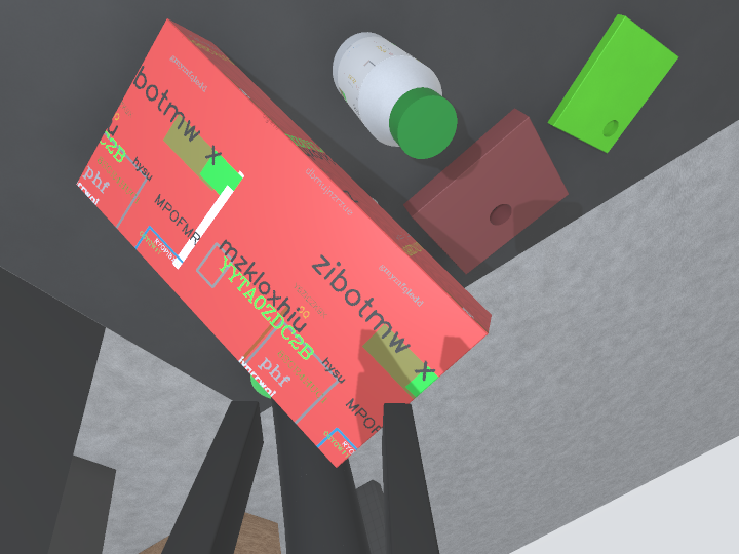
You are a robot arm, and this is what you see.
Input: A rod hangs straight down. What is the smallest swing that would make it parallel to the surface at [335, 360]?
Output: about 45°
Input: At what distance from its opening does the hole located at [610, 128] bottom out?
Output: about 0.6 cm
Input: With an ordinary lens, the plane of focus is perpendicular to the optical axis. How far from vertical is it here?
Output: about 48°
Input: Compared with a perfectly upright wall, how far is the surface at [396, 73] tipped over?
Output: about 22°
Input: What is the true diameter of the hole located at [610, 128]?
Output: about 1.4 cm
